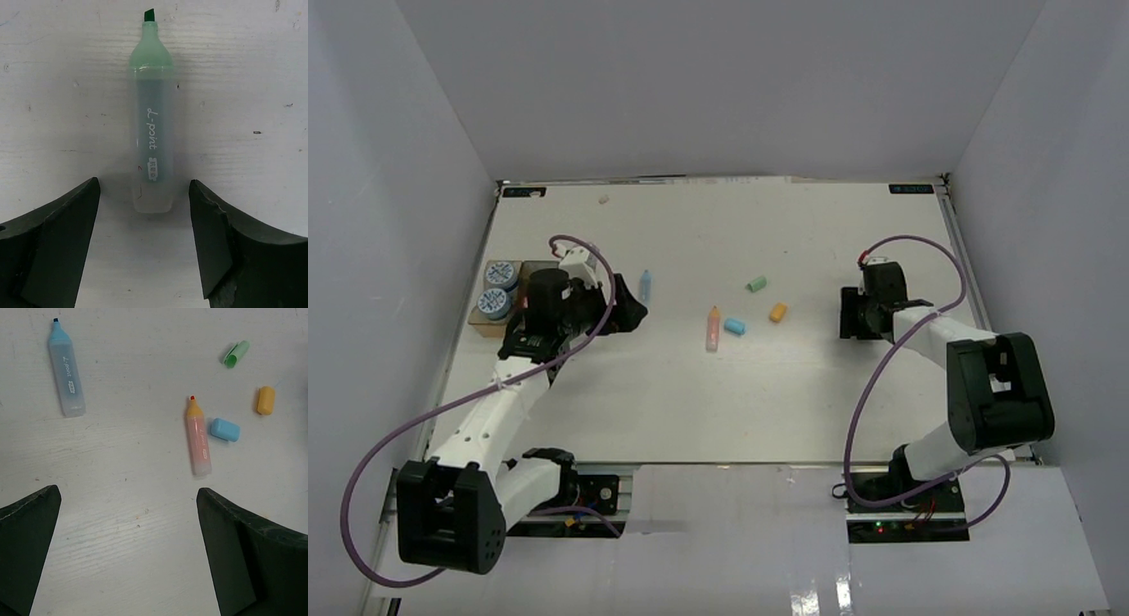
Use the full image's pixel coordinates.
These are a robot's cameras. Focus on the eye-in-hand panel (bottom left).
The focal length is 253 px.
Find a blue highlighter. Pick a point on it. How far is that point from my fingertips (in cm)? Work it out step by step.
Where the fingertips would meet: pixel (127, 492), depth ~ 14.9 cm
Blue highlighter: pixel (66, 372), depth ~ 25.6 cm
Ahead = object depth - fingertip depth = 25.6 - 14.9 = 10.7 cm
Right of the fingertips ~ -6.6 cm
Down from the fingertips ~ -11.1 cm
Total distance = sqrt(ahead**2 + right**2 + down**2) = sqrt(10.7**2 + (-6.6)**2 + (-11.1)**2) = 16.8 cm
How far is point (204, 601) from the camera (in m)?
0.319
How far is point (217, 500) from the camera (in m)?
0.117
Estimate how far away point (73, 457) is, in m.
0.266
